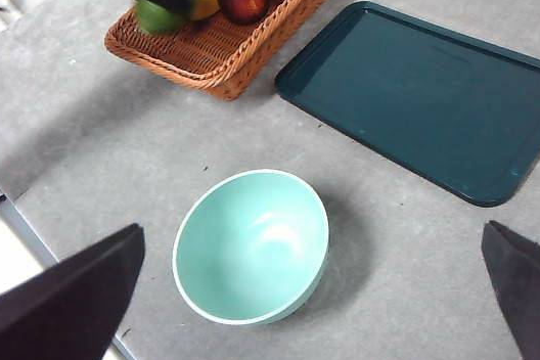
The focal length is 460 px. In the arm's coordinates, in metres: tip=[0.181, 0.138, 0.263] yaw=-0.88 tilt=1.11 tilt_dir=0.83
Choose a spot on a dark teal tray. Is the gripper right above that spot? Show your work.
Dark teal tray: pixel (428, 97)
Spot straight below the gripper: below the image
Error right in the image ~ 0.054 m
Error up in the image ~ 0.257 m
Image right, in the arm's axes = (cos(yaw), sin(yaw)) = (cos(-0.88), sin(-0.88)) = (0.637, -0.771)
Image up, in the arm's axes = (-sin(yaw), cos(yaw)) = (0.771, 0.637)
Move = error right * image right + error up * image up = 0.054 * (0.637, -0.771) + 0.257 * (0.771, 0.637) = (0.233, 0.122) m
Target = tip + move = (0.181, 0.138) + (0.233, 0.122) = (0.414, 0.260) m
Distance to move = sqrt(0.233**2 + 0.122**2) = 0.263 m
Lined up (within 0.02 m)? 0.263 >= 0.02, so no
